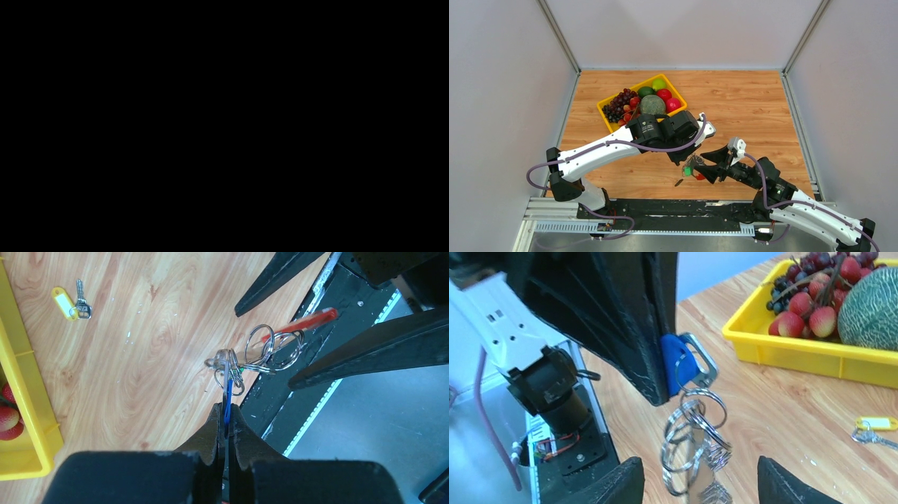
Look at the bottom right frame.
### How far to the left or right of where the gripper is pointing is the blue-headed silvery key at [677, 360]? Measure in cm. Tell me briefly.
Should be 0.4cm to the left.

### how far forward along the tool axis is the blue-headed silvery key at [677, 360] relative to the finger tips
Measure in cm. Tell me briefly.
3.0cm along the approach axis.

